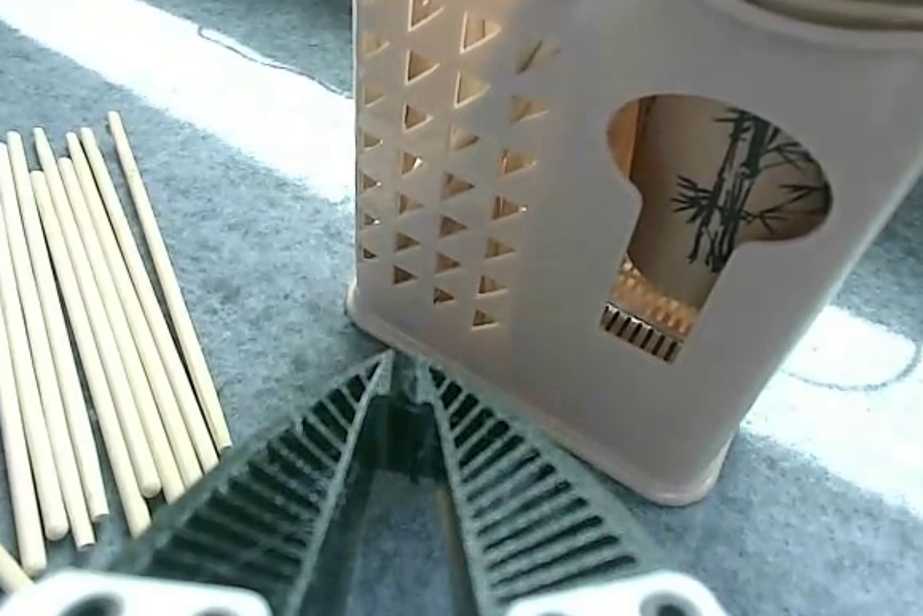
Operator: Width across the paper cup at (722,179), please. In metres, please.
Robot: 0.041
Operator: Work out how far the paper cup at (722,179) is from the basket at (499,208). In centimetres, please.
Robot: 5.9
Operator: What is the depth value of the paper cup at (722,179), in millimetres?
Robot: 159
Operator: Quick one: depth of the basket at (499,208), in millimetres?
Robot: 195
